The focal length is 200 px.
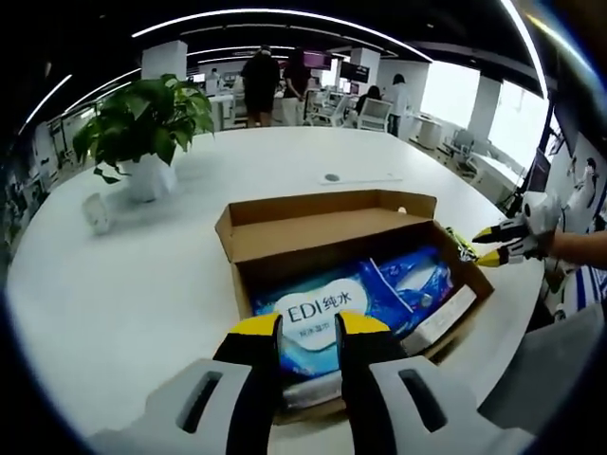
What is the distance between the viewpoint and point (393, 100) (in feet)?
9.252

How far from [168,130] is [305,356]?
0.458 metres

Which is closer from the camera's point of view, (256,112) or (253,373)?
(253,373)

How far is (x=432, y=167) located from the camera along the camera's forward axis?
75.7cm

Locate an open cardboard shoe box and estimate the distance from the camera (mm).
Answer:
[321,232], 261 mm

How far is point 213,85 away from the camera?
376.9 cm

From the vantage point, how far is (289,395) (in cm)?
14.0

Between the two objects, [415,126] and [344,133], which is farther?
[415,126]

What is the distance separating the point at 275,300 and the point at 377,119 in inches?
124.80

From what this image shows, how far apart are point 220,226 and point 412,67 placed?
689.8cm

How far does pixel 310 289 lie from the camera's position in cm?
23.1

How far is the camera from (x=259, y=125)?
8.283 ft

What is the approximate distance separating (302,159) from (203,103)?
1.137ft

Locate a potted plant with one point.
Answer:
[142, 128]

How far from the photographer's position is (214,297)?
0.244 m

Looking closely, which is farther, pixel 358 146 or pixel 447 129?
pixel 447 129

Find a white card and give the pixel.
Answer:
(447, 318)

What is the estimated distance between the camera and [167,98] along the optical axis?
0.270m

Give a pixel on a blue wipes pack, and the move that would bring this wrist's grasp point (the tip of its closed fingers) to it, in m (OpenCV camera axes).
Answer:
(327,307), offset (0.022, 0.042, 0.091)

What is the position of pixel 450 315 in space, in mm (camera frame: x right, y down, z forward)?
(168, 106, 179)

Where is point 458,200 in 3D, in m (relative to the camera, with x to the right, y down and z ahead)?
(0.504, -0.087, 0.546)
